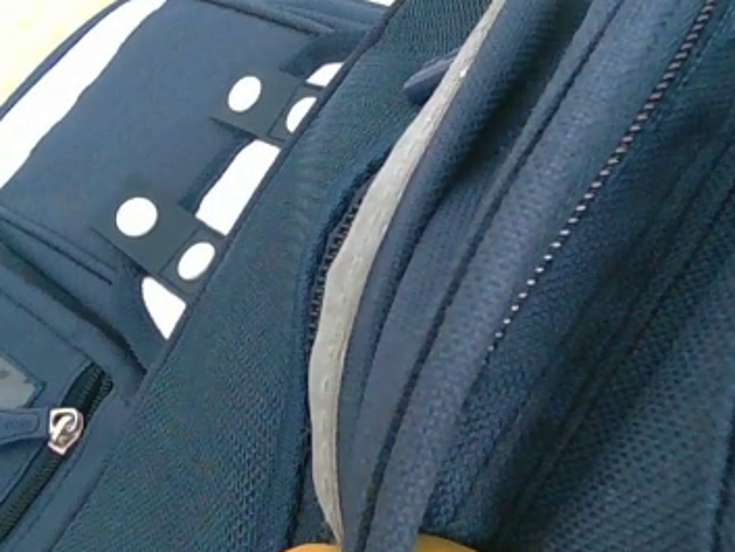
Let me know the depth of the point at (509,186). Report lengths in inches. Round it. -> About 3 inches.
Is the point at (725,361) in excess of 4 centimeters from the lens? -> yes
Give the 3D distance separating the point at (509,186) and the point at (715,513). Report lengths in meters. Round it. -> Looks like 0.03 meters.
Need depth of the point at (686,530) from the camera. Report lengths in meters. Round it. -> 0.07 meters, roughly.
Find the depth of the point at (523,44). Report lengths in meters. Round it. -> Roughly 0.09 meters from the viewpoint.
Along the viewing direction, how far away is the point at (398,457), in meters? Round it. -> The depth is 0.07 meters.
